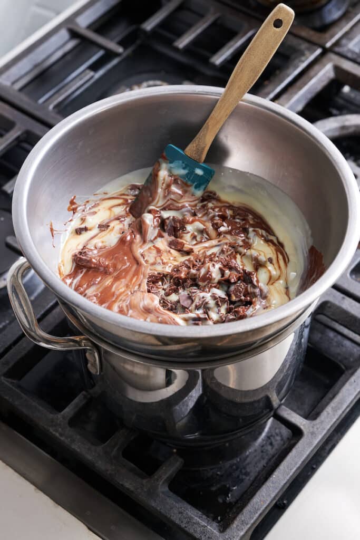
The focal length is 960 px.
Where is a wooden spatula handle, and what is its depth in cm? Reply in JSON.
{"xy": [244, 77], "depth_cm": 77.7}
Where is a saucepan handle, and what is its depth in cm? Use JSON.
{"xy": [32, 325], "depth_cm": 74.2}
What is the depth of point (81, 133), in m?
0.806
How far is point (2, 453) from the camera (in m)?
0.796
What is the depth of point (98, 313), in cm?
65.8
